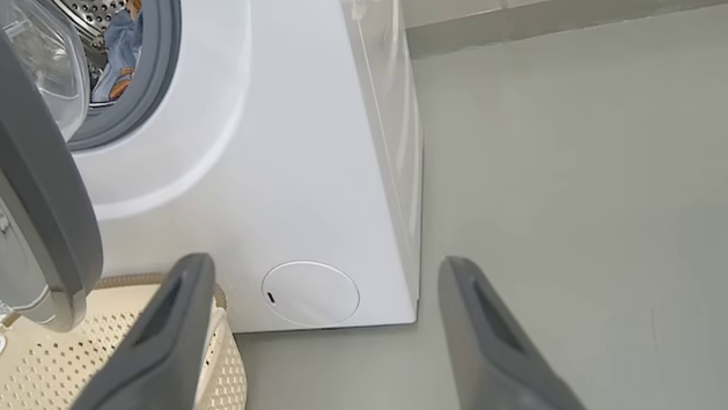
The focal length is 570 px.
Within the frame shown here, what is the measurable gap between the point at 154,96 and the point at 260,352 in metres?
0.323

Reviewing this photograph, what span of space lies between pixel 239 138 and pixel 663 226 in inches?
19.72

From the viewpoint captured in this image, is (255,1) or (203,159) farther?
(203,159)

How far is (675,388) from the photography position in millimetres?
529

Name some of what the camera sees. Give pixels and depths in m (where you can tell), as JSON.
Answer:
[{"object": "light blue clothes", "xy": [123, 46]}, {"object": "washing machine", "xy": [309, 111], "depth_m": 0.464}, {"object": "cream basket", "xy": [43, 378], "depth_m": 0.626}]

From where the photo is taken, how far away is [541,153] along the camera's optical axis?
856 millimetres

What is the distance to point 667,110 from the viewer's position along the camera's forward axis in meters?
0.872

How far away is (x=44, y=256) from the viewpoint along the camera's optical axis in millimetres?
281

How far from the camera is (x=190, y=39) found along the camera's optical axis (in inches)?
17.79

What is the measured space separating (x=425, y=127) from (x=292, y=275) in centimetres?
47.5

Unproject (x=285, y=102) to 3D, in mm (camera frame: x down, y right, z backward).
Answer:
(-85, -65, -461)

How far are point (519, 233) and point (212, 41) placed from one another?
0.455 metres

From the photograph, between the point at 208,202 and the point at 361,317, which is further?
the point at 361,317

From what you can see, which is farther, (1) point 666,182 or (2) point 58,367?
(1) point 666,182

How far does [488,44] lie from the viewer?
1173 millimetres

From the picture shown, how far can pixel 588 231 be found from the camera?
27.92 inches

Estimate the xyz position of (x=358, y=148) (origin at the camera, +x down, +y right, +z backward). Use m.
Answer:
(-0.048, -0.005, -0.482)

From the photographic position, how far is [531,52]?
3.655 feet
